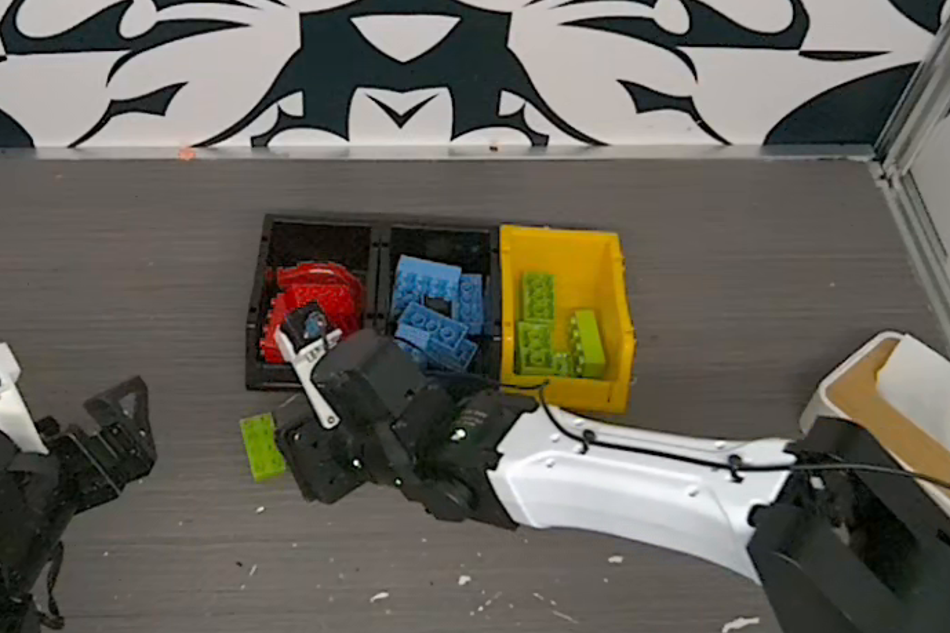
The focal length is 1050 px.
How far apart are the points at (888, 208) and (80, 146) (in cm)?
97.2
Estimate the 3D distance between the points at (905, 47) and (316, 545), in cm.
85.4
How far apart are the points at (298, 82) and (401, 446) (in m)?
0.615
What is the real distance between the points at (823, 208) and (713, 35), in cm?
25.6
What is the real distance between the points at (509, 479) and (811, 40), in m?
0.795
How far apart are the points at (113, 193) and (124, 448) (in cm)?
54.3
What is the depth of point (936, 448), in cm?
94.4
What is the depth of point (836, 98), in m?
1.231
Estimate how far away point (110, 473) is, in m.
0.756
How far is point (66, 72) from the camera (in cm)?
118.1
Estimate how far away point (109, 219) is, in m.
1.239
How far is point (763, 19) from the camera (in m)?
1.161
